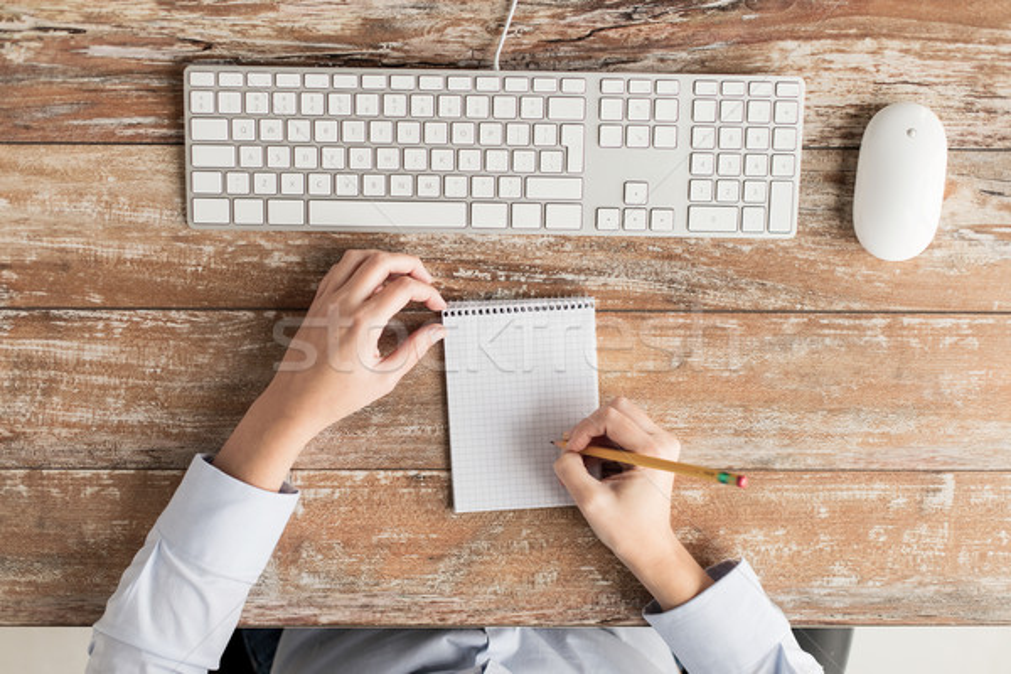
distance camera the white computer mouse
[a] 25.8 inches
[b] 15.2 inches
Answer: a
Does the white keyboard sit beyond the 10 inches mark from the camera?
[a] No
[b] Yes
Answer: b
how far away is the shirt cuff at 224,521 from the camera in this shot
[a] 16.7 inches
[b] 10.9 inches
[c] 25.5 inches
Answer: c
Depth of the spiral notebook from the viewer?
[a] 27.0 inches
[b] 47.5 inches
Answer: a
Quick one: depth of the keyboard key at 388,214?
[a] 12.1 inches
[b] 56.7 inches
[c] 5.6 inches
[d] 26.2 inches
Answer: d
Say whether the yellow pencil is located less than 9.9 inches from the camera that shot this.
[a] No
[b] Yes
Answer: a
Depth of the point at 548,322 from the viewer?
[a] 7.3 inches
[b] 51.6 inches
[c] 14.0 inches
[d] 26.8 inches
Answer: d
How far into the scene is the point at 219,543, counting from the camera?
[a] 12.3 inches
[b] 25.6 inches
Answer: b
